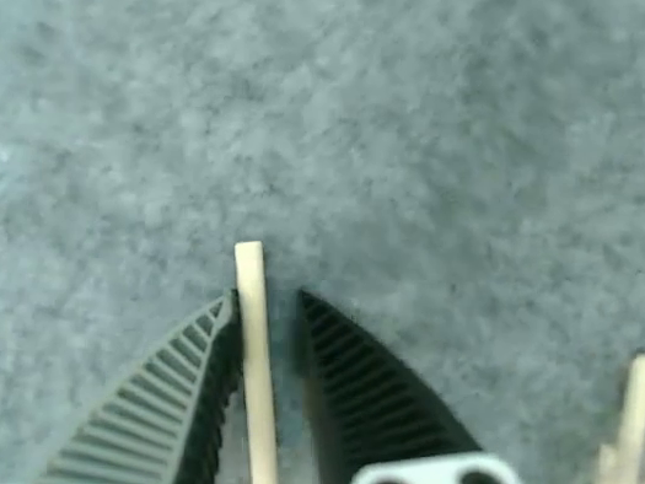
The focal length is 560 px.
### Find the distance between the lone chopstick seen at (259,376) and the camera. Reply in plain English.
Along the camera's viewing axis, the lone chopstick seen at (259,376) is 13.2 cm out.

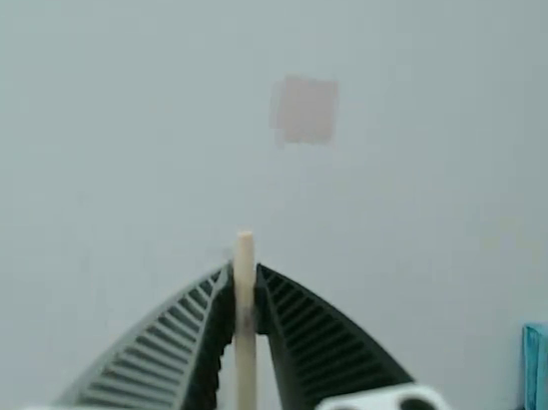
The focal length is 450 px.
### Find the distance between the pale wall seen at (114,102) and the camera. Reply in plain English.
Along the camera's viewing axis, the pale wall seen at (114,102) is 31.0 cm out.

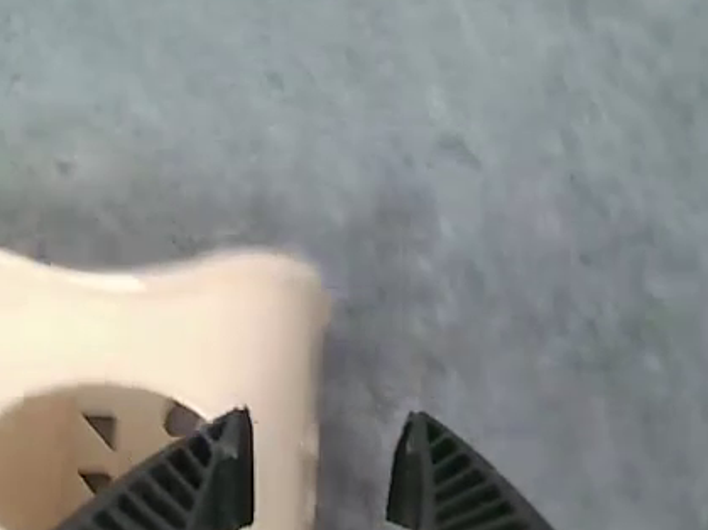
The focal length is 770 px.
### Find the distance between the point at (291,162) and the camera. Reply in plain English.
Along the camera's viewing axis, the point at (291,162) is 23.0 cm out.

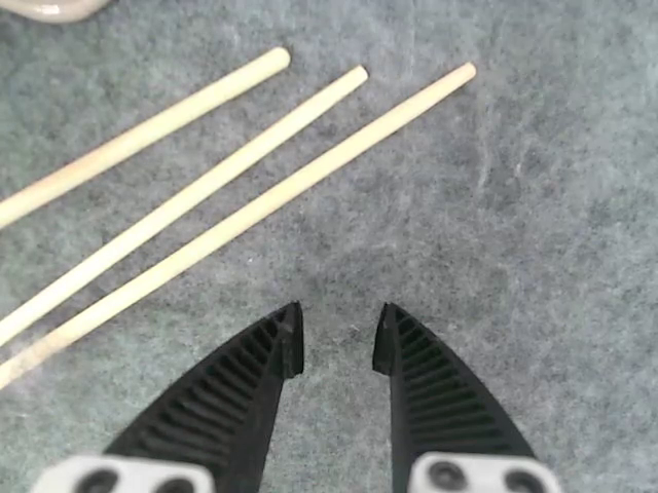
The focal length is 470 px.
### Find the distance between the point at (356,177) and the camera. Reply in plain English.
Along the camera's viewing axis, the point at (356,177) is 13.7 cm out.

